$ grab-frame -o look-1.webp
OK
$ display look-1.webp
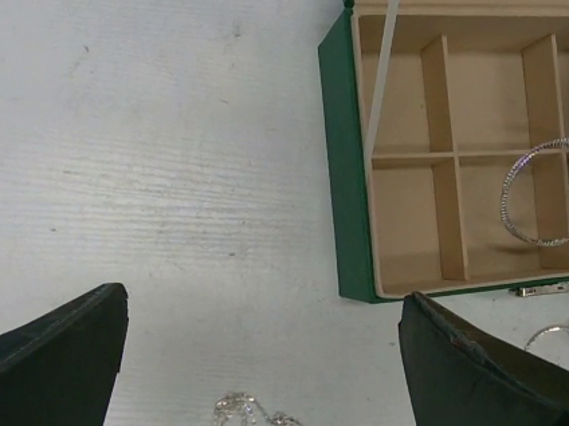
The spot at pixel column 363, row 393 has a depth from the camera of 0.348m.
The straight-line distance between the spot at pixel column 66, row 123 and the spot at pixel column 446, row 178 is 0.243m.
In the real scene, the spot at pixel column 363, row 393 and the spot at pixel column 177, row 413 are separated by 0.122m, point to point.
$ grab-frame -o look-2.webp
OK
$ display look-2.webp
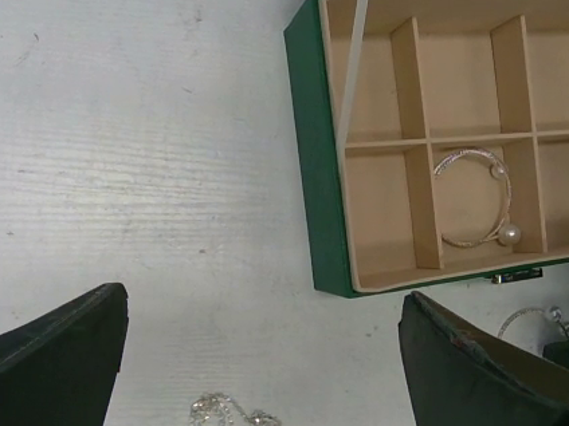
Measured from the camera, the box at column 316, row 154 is 0.313m away.
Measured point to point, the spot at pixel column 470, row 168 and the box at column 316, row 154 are 0.126m apart.
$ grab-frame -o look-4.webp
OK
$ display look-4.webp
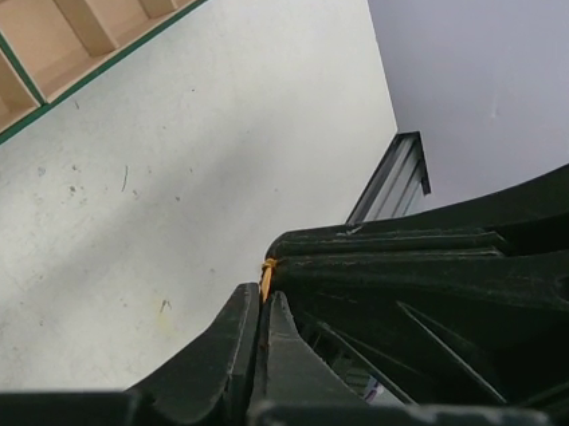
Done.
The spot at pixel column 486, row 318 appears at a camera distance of 0.147m.
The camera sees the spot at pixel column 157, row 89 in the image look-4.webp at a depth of 0.295m.
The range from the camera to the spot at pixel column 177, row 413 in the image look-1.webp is 0.323m.
